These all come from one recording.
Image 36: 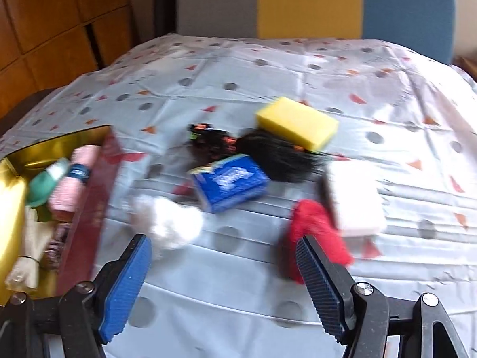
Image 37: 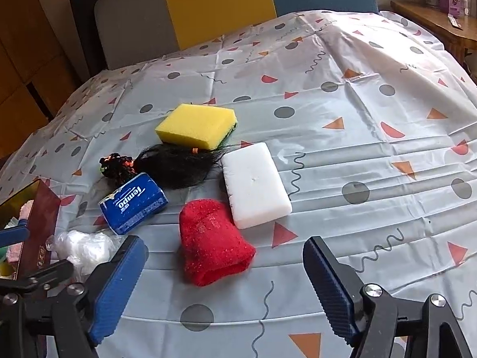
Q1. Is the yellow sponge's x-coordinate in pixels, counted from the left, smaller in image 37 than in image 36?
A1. Yes.

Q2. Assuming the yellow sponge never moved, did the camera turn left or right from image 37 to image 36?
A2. Left.

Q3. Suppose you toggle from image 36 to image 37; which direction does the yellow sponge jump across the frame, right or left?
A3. Left.

